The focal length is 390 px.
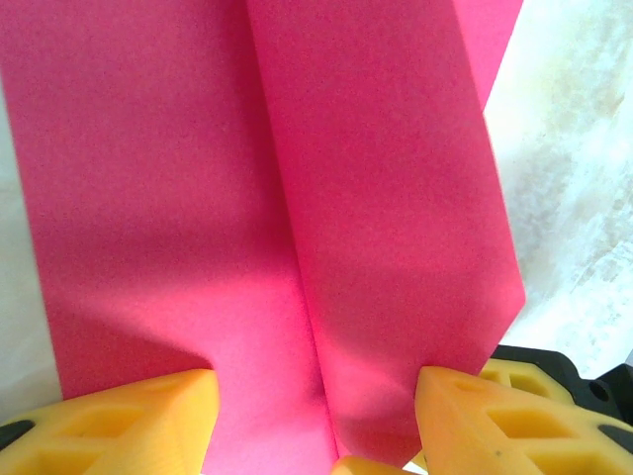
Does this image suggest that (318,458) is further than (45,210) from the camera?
Yes

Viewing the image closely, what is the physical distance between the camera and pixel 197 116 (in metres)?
0.064

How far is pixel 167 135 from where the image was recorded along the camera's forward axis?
6.2 centimetres

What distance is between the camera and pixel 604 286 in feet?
0.874

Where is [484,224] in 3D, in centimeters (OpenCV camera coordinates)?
(3.7, -0.4, 8.3)

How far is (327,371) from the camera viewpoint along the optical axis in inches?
3.89

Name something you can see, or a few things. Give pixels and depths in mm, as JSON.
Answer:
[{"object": "magenta paper", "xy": [386, 198], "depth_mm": 78}]

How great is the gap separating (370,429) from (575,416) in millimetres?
54

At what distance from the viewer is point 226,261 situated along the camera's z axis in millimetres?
78

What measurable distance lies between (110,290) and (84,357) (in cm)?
1.4

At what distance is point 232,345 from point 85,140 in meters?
0.052

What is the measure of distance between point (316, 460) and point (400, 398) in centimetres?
4.7

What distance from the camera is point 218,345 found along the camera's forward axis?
0.280 ft

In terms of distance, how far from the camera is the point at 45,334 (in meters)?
0.065

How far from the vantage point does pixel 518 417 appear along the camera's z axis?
2.77 inches

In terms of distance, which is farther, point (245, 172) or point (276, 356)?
point (276, 356)

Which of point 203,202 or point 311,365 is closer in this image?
point 203,202

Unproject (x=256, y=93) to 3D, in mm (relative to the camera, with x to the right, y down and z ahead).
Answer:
(-9, -26, 68)
